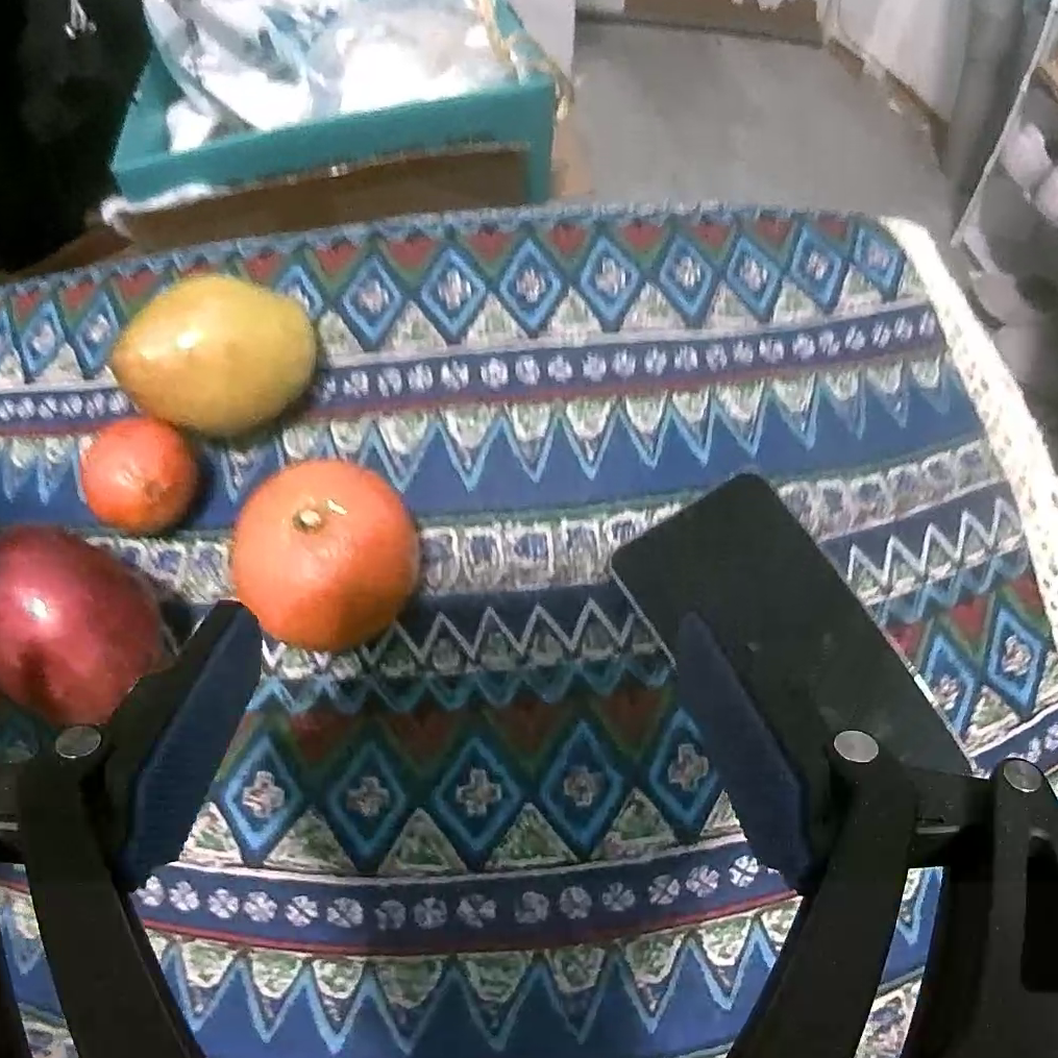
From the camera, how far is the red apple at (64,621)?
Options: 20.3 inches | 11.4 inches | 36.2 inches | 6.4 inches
6.4 inches
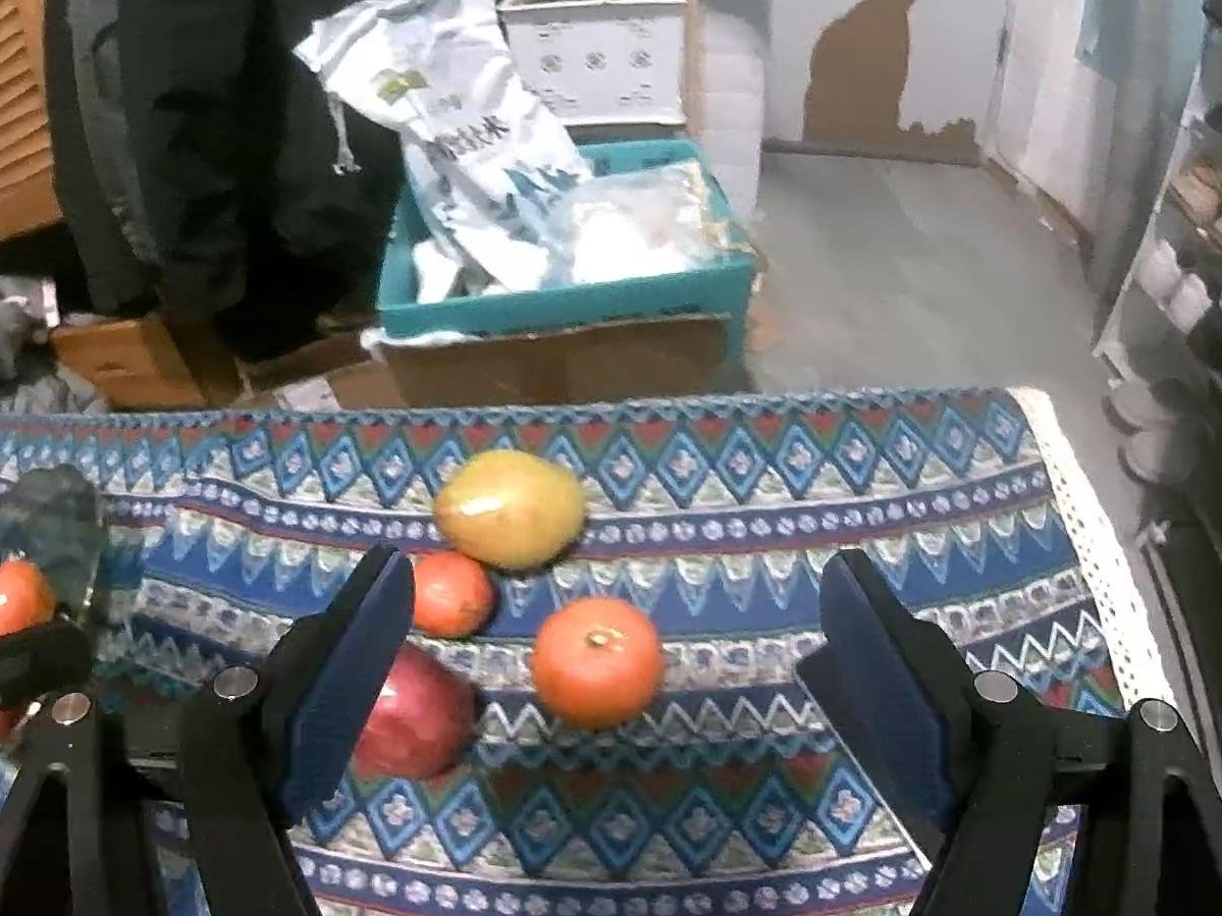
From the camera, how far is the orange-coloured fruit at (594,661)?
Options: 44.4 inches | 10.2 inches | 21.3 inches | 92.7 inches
10.2 inches
